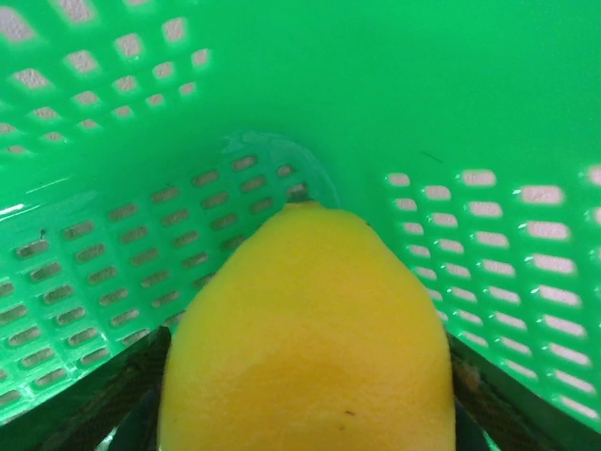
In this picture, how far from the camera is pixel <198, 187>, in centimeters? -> 9.9
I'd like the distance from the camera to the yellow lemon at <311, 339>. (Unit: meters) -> 0.067
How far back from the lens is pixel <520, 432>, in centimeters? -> 5.9
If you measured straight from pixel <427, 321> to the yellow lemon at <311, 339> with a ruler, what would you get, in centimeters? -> 2.7
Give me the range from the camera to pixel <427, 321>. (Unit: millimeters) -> 77
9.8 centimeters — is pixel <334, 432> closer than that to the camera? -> yes
